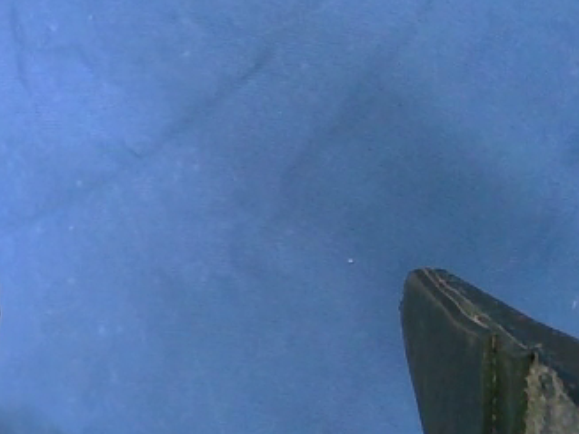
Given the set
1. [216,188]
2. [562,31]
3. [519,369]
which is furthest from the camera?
[216,188]

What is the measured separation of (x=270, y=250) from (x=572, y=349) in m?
0.148

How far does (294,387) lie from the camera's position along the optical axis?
0.795ft

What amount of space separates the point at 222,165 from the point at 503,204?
93 mm

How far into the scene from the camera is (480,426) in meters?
0.109

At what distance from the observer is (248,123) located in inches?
9.34

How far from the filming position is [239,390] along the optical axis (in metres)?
0.246

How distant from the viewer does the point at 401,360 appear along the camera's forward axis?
0.236 m

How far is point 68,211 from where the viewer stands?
251mm

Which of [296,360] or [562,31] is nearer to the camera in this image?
[562,31]

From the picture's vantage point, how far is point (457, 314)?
11.8cm

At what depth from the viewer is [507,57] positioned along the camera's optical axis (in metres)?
0.223

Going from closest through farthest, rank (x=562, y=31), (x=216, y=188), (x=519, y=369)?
(x=519, y=369), (x=562, y=31), (x=216, y=188)

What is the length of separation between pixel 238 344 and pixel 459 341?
0.137 meters

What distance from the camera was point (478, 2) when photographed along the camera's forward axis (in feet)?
0.730

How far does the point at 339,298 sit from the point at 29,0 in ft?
0.506

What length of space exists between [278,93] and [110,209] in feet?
0.241

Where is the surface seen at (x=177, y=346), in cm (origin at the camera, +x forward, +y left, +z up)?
(24.8, 4.0, -4.6)

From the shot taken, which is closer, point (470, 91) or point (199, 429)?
point (470, 91)

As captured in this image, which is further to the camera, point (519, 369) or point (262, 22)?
point (262, 22)

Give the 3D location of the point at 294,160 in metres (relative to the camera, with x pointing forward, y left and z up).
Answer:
(0.236, -0.002, 0.019)

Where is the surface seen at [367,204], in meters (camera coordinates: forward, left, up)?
(0.233, -0.025, 0.004)

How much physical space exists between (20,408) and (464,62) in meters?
0.203
